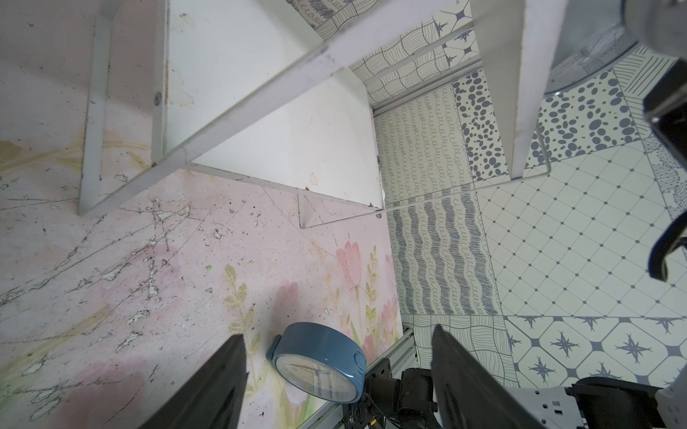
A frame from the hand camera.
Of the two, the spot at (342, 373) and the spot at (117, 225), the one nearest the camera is the spot at (117, 225).
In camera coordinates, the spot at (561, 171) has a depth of 626 mm.
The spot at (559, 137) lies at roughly 635 mm from the camera.
